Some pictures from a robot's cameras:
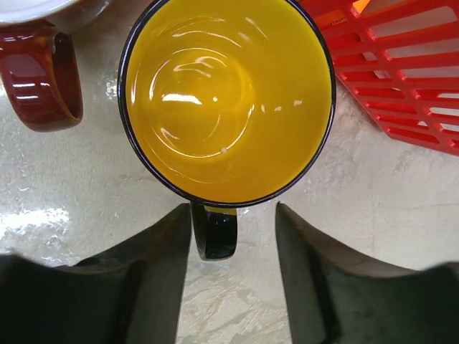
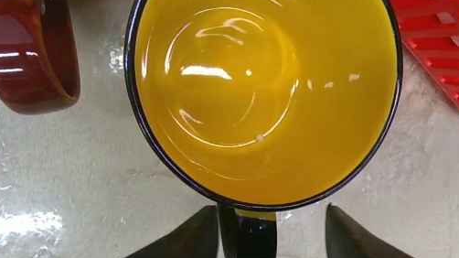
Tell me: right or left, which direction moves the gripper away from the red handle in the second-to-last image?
right
